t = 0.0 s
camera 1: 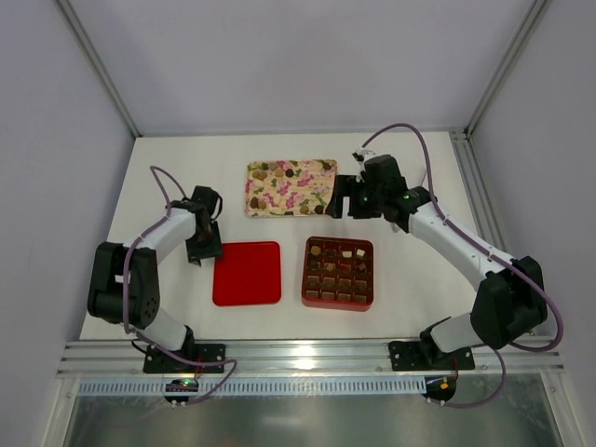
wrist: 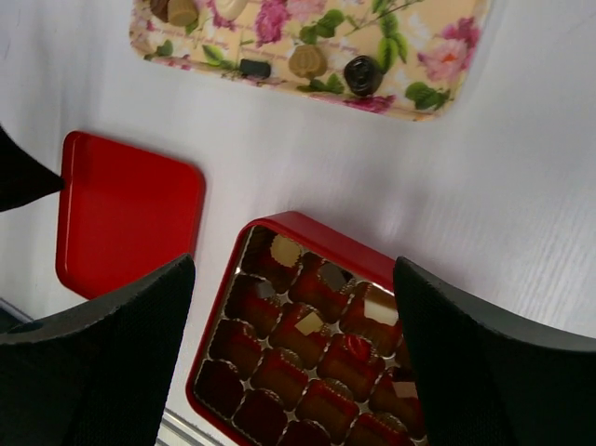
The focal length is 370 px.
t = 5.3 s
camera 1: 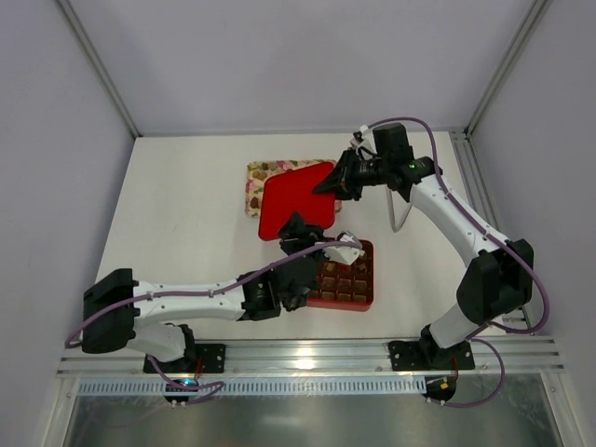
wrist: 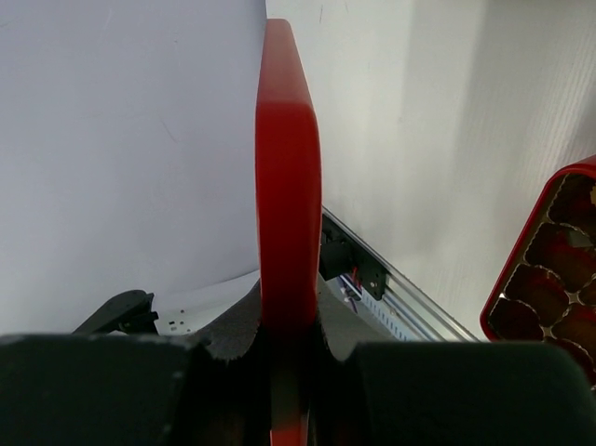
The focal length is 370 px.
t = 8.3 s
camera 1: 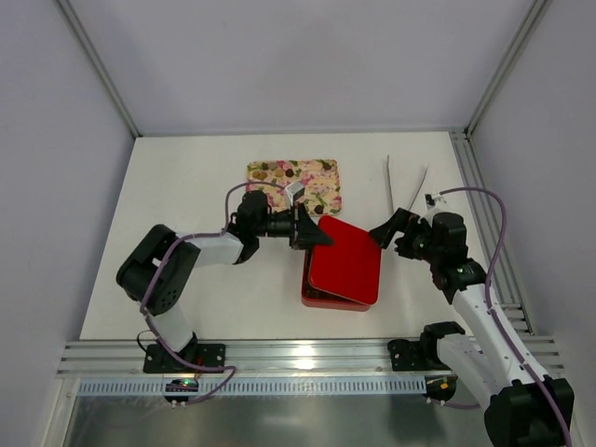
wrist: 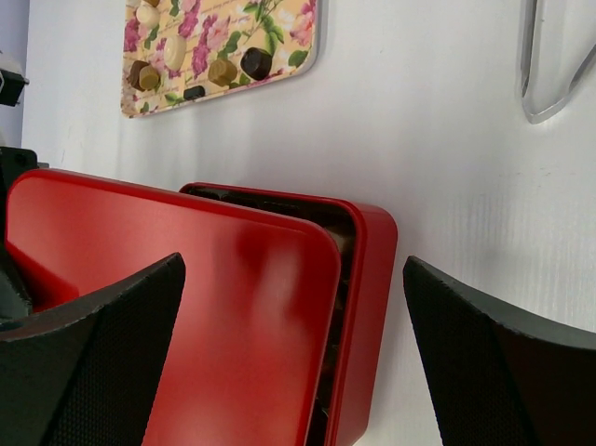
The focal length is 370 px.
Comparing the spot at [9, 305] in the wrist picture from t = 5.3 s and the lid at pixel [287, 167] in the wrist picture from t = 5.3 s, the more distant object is the spot at [9, 305] in the wrist picture from t = 5.3 s.
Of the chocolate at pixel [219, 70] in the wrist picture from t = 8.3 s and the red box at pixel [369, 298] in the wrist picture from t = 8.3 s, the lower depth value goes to the red box.
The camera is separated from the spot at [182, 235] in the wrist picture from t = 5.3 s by 85 cm.
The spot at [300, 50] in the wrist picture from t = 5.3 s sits 60 cm from the camera.
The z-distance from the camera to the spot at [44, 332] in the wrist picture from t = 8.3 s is 7 cm.
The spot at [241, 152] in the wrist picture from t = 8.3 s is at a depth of 35 cm.
